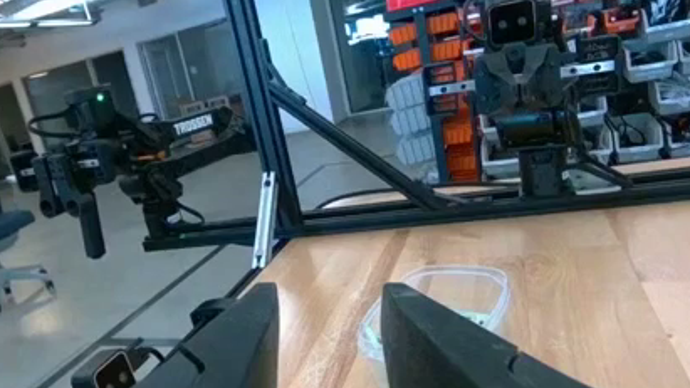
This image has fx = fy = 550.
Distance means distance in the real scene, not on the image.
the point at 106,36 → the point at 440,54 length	3.71 m.
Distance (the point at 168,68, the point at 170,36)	0.29 m.
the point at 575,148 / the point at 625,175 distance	0.08 m.
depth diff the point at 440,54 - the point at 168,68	-2.61 m.
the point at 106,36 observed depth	4.90 m.
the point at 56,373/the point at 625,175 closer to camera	The point at 625,175.
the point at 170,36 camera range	5.00 m.
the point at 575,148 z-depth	0.74 m.
